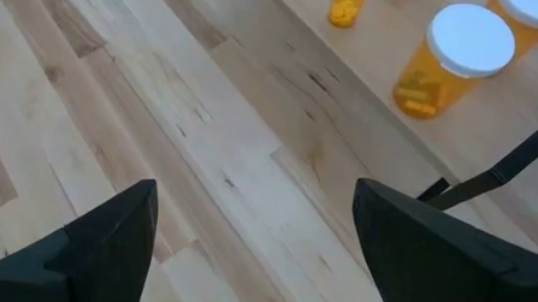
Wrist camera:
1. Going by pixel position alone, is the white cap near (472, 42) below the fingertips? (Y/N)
N
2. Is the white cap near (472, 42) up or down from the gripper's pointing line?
up
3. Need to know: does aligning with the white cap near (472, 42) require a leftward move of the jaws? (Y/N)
N
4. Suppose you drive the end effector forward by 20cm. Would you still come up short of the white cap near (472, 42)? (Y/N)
N
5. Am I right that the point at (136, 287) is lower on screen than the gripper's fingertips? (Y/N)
Y
